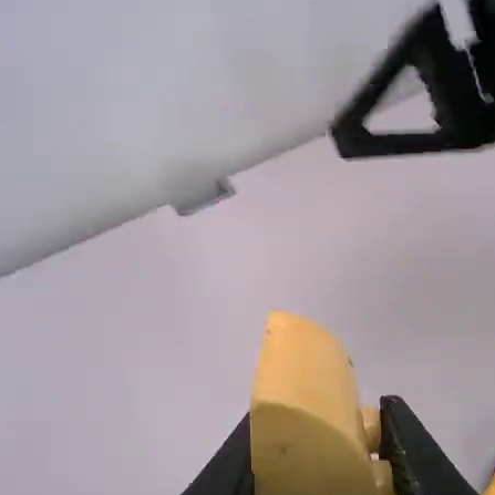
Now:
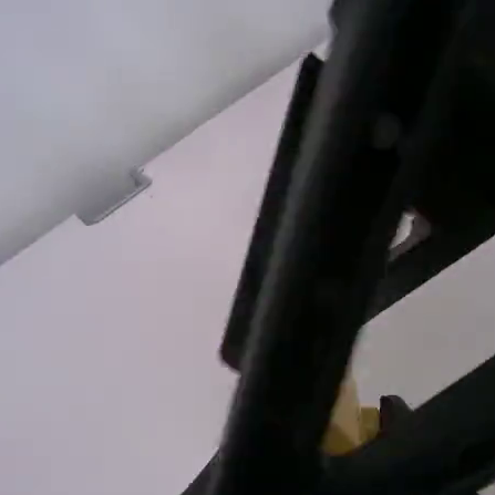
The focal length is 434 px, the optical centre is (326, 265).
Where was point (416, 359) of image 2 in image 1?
[436, 367]
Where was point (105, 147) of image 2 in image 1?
[203, 156]
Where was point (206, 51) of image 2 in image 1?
[298, 98]
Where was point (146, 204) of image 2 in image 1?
[231, 209]
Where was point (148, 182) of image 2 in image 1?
[233, 191]
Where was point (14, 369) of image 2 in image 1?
[118, 316]
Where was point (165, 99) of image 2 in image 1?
[258, 128]
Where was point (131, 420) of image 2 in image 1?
[213, 371]
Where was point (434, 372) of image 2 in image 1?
[448, 379]
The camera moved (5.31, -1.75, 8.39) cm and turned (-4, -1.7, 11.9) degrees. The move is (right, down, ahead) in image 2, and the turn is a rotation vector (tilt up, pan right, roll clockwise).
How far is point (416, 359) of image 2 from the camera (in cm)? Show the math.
In image 1: (436, 367)
Lens distortion: small
With the camera's turn undone = (436, 367) rotated by (4, 1.7, -11.9) degrees = (464, 310)
Parallax in y = 310 - 359 = -49 px
Pixels from centre = 310 - 265 = 45 px
Depth = (focal length * move down - pixels from centre * move ahead) / parallax = (434 * (-1.75) - 45 * 8.39) / (-49) = (-759.5 - 377.55) / (-49) = -1137.05 / (-49) = 23.2 cm
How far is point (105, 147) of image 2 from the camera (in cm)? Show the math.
In image 1: (203, 156)
Lens distortion: small
With the camera's turn undone = (203, 156) rotated by (4, 1.7, -11.9) degrees = (192, 151)
Parallax in x = 192 - 105 = 87 px
Pixels from centre = 192 - 326 = -134 px
Depth = (focal length * move right - pixels from centre * move ahead) / parallax = (434 * 5.31 - (-134) * 8.39) / 87 = (2304.54 - (-1124.26)) / 87 = 3428.8 / 87 = 39.4 cm
